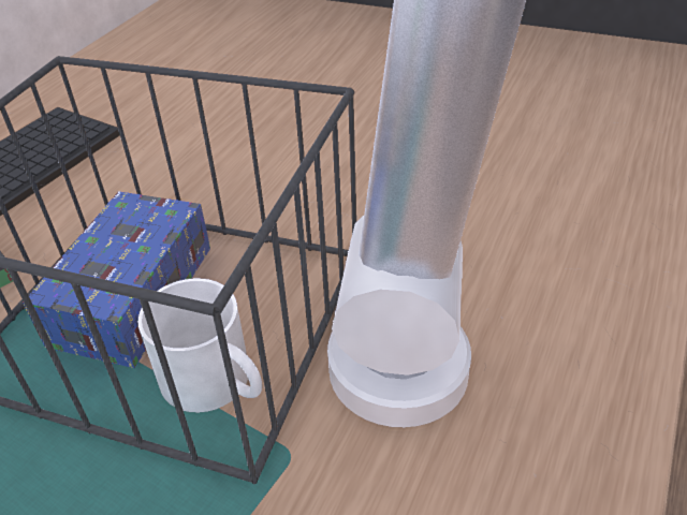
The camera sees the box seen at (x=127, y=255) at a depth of 25.8 in.
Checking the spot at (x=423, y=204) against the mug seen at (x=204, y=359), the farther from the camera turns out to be the mug seen at (x=204, y=359).
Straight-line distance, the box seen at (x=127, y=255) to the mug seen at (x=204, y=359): 6.5 in.
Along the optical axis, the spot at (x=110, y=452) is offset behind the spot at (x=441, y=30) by 7.7 in.
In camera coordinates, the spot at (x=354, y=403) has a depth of 22.7 in.
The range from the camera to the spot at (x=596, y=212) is 30.8 in.
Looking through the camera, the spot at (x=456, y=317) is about 19.8 in away.
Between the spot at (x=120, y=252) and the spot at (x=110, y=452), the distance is 7.7 in.
